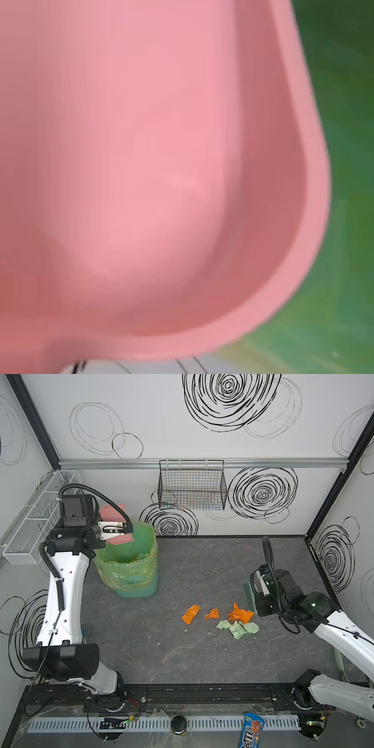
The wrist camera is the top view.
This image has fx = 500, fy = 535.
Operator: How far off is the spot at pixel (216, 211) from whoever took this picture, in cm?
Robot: 13.3 centimeters or so.
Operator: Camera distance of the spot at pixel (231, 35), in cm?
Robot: Estimated at 14.5 centimeters.
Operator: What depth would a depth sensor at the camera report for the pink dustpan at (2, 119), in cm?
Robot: Close to 13.1 centimeters.
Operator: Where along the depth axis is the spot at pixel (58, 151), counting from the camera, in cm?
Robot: 13.2 centimeters or so.
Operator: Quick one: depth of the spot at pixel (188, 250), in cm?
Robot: 13.0 centimeters from the camera.
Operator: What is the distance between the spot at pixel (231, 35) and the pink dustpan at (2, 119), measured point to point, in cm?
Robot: Roughly 6.2 centimeters.
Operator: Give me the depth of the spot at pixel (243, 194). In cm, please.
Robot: It's 13.2 centimeters away.
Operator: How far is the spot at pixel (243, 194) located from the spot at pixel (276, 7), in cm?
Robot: About 3.9 centimeters apart.
